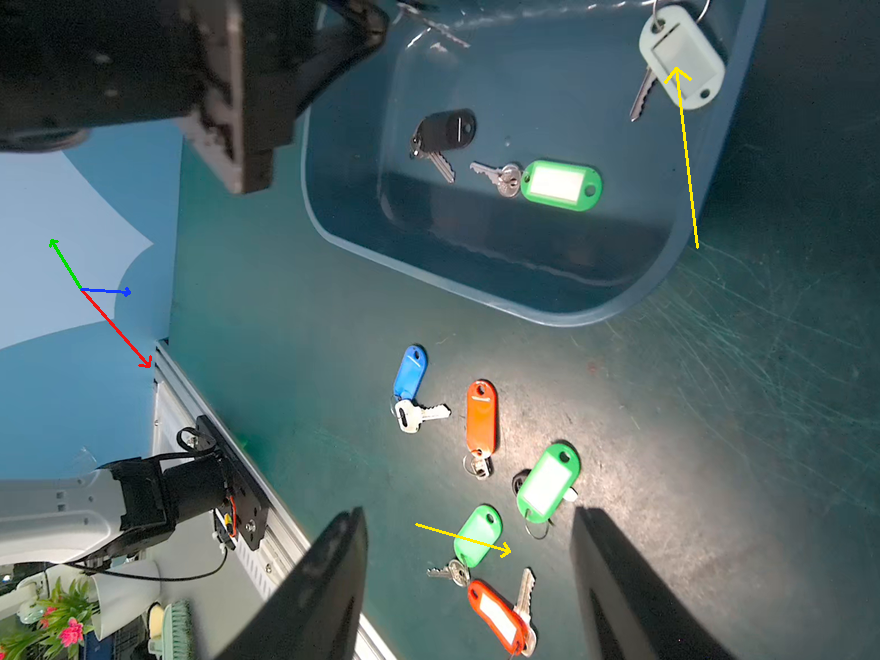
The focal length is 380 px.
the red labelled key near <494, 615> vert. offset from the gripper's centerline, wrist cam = 19cm down.
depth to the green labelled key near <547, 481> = 23cm.
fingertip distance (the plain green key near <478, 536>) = 19cm.
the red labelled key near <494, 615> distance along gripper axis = 9cm.
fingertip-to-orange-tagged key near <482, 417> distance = 16cm.
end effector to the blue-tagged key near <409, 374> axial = 19cm.
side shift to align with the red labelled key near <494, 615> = 2cm right.
